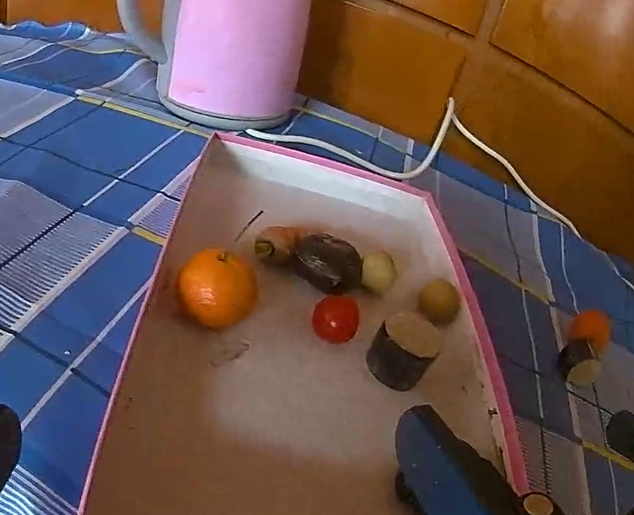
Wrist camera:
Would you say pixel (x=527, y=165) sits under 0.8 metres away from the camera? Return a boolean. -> True
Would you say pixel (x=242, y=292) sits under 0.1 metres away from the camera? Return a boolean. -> False
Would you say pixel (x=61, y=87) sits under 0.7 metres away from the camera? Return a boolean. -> True
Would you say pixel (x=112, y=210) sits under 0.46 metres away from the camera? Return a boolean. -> True
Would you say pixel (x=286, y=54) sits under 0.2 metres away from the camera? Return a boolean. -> False
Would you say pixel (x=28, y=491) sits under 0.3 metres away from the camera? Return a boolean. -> True
